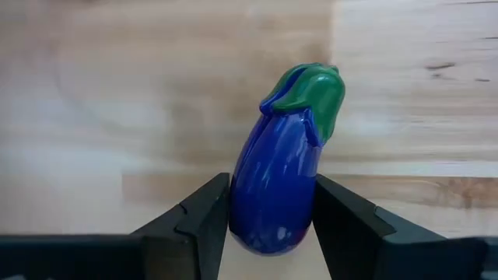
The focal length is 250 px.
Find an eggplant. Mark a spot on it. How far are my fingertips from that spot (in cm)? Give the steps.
Where the fingertips would meet: pixel (274, 186), depth ≈ 11.0 cm
Eggplant: pixel (272, 187), depth ≈ 8.4 cm
Forward = object depth - fingertip depth = 8.4 - 11.0 = -2.6 cm
Right of the fingertips ≈ -0.3 cm
Down from the fingertips ≈ -0.4 cm
Straight-line distance = √(forward² + right² + down²) = √((-2.6)² + (-0.3)² + (-0.4)²) = 2.6 cm
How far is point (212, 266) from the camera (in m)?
0.07
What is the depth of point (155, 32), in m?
0.12
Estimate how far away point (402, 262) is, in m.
0.05
